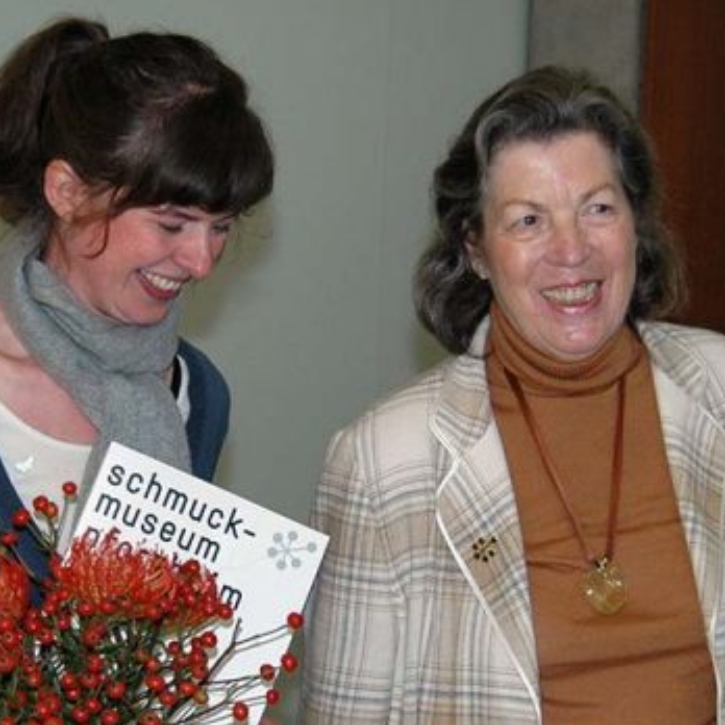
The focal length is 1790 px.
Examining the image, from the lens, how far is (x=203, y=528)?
1785 mm

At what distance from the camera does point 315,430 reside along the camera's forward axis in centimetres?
497

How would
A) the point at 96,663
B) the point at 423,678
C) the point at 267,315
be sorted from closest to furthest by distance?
the point at 96,663 < the point at 423,678 < the point at 267,315

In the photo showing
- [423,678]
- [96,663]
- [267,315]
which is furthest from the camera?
[267,315]

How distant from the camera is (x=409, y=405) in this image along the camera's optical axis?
2.11m

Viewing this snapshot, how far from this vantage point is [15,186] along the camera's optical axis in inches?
75.6

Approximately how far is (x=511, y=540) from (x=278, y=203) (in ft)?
9.57

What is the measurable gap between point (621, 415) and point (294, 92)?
2.85 meters

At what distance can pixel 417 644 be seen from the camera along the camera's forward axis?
2023mm

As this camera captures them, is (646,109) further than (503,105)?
Yes

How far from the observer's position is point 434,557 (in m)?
2.03

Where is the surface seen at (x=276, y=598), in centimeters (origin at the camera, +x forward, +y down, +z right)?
(181, 24, -9)

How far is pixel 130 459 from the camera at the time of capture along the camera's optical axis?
1.74 m

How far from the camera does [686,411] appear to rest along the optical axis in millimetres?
2173

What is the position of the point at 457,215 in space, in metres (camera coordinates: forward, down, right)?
(2.22, -0.18, 0.12)

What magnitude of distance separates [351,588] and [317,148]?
9.87ft

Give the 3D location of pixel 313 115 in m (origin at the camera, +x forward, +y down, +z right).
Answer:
(4.89, -0.67, -0.13)

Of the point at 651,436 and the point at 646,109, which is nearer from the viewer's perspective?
the point at 651,436

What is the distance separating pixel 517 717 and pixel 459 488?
267mm

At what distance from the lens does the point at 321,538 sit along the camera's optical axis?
182cm

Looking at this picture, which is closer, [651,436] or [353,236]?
[651,436]

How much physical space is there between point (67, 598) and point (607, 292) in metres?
0.84

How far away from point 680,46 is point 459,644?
3350 millimetres
